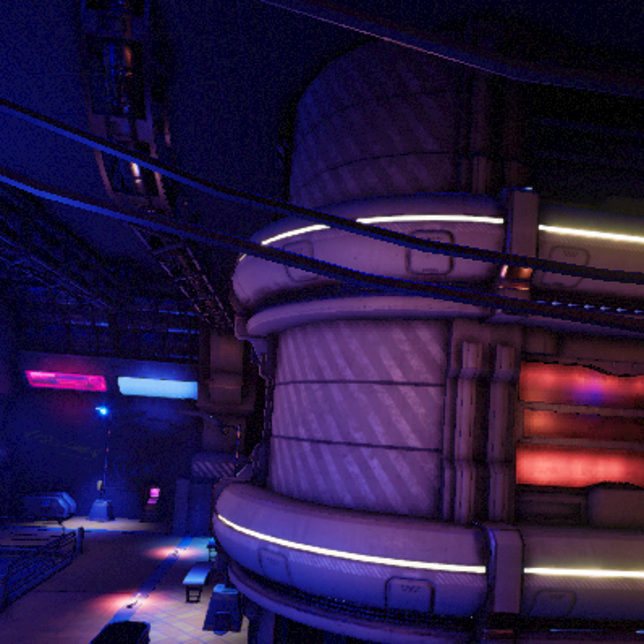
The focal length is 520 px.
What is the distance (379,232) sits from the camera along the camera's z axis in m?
1.57

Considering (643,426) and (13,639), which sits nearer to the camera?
(643,426)

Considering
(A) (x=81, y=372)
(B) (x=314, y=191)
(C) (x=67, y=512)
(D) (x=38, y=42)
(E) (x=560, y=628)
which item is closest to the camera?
(E) (x=560, y=628)

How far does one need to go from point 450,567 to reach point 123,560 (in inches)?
710

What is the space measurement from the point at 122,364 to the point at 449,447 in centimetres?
2500

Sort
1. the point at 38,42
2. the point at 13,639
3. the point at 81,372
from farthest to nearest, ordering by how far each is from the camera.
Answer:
the point at 81,372
the point at 13,639
the point at 38,42

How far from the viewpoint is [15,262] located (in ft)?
50.7

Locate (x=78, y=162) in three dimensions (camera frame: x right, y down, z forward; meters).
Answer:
(-6.61, -4.21, 15.38)

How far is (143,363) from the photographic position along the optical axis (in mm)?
29047

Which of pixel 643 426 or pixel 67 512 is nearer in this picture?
pixel 643 426

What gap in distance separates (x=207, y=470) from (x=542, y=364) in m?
21.4

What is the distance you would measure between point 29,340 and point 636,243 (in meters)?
29.8

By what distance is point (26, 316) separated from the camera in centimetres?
2849

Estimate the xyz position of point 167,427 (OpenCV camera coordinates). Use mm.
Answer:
(-8748, 6190, 29509)

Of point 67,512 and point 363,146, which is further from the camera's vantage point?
point 67,512

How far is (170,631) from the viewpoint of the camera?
13.5 metres

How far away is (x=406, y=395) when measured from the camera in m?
7.85

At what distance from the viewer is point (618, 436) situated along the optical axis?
316 inches

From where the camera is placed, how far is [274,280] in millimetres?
8811

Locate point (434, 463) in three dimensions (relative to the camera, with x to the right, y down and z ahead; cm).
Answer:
(171, 216, 752)

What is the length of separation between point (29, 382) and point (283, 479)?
83.2 ft

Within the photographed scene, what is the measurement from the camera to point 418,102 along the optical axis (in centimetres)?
881

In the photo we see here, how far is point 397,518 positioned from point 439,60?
7.23 m
